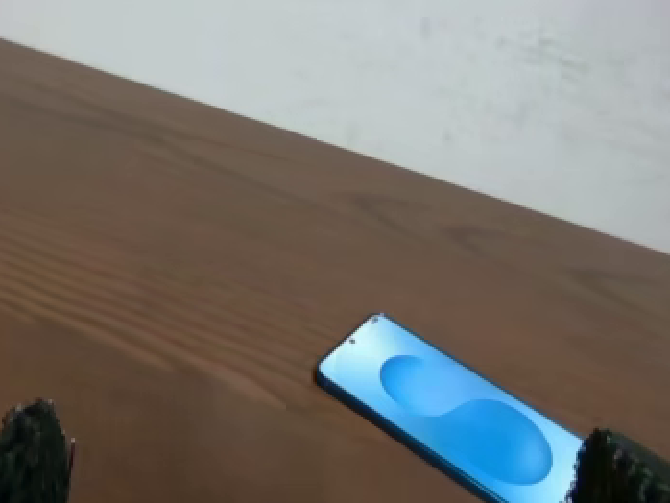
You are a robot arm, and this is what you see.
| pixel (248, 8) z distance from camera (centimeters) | 56.7 |
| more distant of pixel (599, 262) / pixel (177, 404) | pixel (599, 262) |
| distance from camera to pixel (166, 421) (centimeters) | 29.5 |
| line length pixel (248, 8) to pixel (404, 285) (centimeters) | 30.3 |
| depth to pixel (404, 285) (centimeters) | 44.9 |
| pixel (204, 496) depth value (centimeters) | 26.9 |
